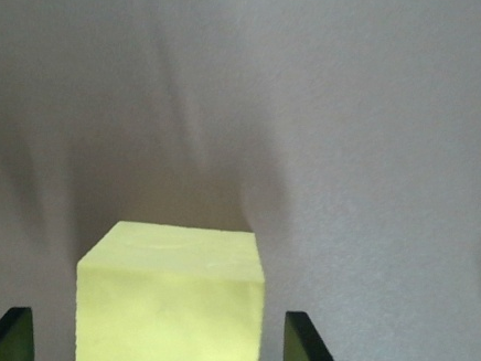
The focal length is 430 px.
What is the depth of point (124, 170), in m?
0.199
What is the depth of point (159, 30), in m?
0.189
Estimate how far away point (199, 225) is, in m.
0.198
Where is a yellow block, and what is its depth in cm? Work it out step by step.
Location: (167, 327)
Endpoints: (76, 322), (261, 334)
Size in pixels = √((261 − 76)² + (334 − 322)²) = 185 px
Real size ≈ 6.3 cm
Distance from the camera = focal length × real size / size in pixels = 430 × 6.3 / 185 = 14.6 cm
